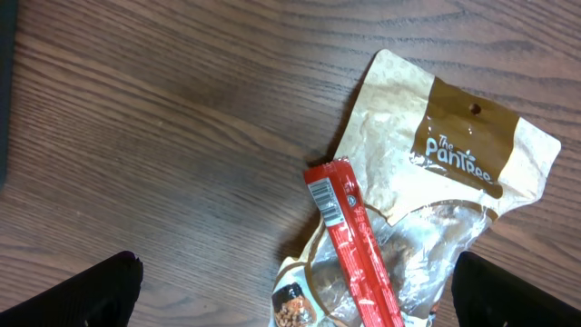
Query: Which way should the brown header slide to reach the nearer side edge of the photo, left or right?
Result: Right
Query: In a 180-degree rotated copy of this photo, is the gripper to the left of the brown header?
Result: No
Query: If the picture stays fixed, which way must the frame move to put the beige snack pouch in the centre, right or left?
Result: Right
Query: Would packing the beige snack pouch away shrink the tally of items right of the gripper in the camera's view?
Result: Yes
